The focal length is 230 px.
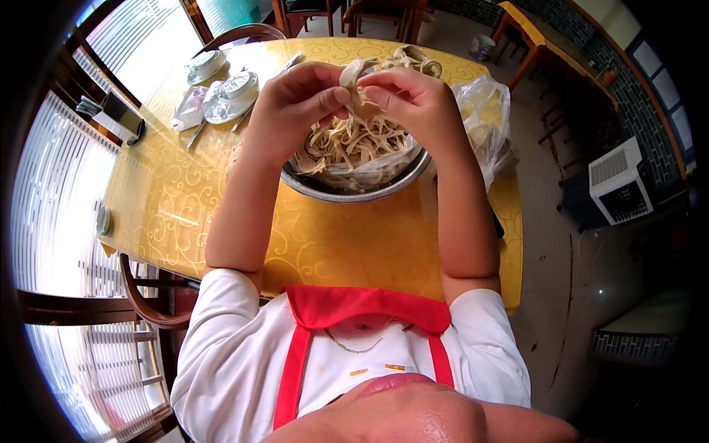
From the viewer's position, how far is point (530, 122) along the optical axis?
1189 millimetres

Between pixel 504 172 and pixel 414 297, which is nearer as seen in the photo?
pixel 414 297

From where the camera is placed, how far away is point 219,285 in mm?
237

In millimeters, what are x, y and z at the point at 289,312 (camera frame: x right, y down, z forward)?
(-77, 98, 236)

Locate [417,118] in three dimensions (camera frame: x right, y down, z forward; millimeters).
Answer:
(55, -97, 184)

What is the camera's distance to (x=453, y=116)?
0.181 meters

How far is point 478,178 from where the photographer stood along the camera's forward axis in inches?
8.94

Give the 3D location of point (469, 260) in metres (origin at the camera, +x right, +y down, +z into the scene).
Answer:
(0.157, 0.048, 0.286)

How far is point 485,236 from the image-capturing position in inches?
10.34

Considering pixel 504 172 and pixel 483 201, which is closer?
pixel 483 201

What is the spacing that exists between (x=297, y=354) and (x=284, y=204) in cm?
27.1

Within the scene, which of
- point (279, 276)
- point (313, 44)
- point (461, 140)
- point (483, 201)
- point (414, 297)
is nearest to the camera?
point (461, 140)

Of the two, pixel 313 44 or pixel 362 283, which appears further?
pixel 313 44

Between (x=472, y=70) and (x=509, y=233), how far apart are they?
464 mm

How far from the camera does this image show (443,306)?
0.967 feet

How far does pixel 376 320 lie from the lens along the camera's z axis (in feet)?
0.904

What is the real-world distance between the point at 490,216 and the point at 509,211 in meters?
0.191

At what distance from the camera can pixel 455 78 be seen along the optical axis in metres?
0.457

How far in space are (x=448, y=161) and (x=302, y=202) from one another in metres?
0.264

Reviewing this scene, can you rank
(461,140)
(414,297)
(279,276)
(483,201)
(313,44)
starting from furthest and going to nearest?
1. (313,44)
2. (279,276)
3. (414,297)
4. (483,201)
5. (461,140)

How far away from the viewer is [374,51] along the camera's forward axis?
0.471 meters

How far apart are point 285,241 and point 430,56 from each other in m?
0.604

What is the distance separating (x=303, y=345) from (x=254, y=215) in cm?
15.2
